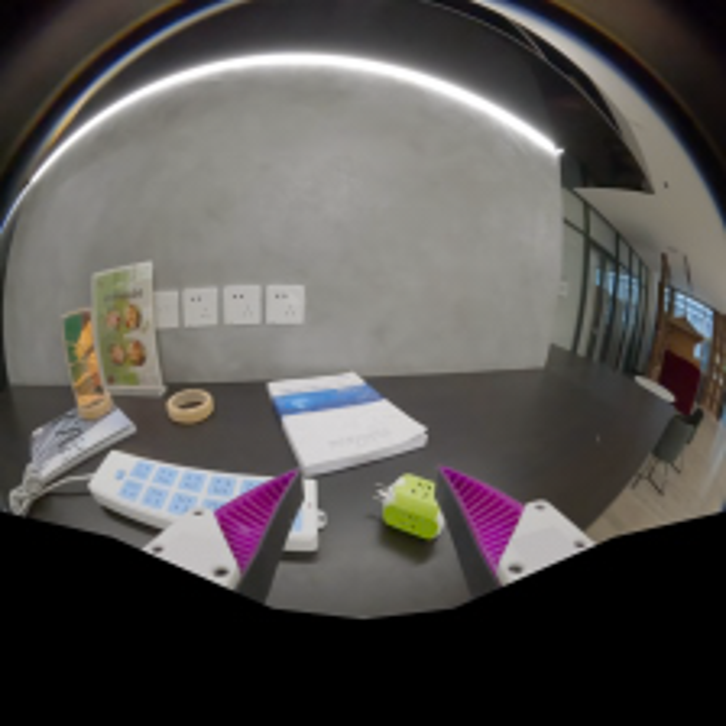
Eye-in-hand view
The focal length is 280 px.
The z-distance from the camera to pixel <153, 222> is 46.3 cm.
From where the picture was taken, pixel <273, 244> is about 57.7 cm away.
The depth gap between pixel <426, 597> and the farther pixel <591, 293> is 325.7 cm.
Of pixel <578, 455> and pixel <335, 212>, nearest the camera position is pixel <578, 455>.
As far as I can tell, pixel <513, 238> is 74.9 cm from the camera.
